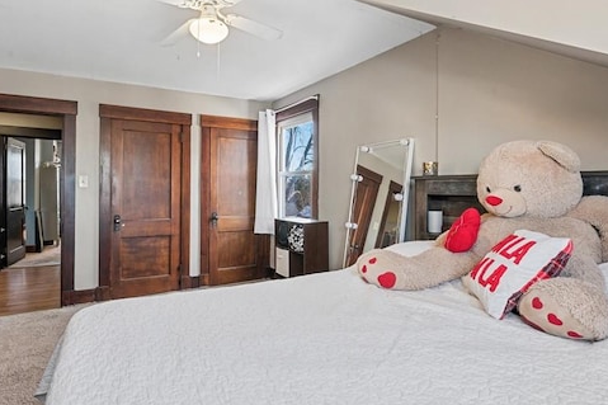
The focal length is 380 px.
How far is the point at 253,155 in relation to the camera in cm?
472

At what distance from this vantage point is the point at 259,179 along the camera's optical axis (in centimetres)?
451

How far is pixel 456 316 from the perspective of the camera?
1.41 meters

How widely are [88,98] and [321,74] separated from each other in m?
2.42

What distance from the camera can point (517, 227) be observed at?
1766 millimetres

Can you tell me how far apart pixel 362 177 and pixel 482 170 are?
4.64 ft

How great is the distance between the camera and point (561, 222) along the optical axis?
1675 millimetres

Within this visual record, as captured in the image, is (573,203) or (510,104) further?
(510,104)

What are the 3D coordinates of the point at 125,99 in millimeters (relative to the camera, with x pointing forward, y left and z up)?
(3903, 1947, 1117)

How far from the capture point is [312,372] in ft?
3.23

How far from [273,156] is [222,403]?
151 inches

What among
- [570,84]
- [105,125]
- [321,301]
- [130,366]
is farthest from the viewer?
[105,125]

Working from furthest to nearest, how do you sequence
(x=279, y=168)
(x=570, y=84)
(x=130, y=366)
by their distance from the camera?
(x=279, y=168), (x=570, y=84), (x=130, y=366)

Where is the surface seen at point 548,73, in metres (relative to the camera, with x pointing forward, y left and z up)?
(2.07, -1.29, 0.69)

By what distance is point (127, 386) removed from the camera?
89 centimetres

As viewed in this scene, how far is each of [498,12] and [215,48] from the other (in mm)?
2150

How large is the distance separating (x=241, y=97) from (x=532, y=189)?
3.54m

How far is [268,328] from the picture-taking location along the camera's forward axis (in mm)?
1288

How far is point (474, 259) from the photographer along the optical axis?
5.93ft

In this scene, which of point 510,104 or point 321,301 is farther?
point 510,104

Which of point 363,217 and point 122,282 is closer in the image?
point 363,217

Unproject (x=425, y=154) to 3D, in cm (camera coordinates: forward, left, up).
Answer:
(277, -86, 35)

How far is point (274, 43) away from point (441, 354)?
2548 millimetres
